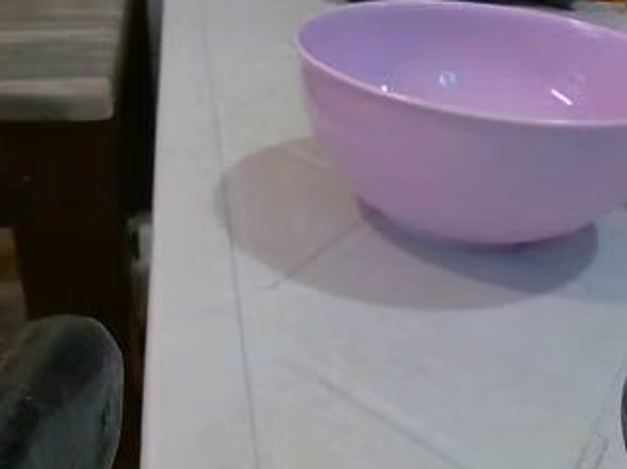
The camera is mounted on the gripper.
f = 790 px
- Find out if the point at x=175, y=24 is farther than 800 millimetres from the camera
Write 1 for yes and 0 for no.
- 0
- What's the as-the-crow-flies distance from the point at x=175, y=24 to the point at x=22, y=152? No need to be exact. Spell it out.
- One hundred fifty-seven millimetres
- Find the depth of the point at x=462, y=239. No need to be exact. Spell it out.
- Two hundred seventy-eight millimetres
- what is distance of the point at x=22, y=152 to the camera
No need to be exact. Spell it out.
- Four hundred eighteen millimetres
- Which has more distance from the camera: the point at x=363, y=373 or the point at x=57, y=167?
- The point at x=57, y=167
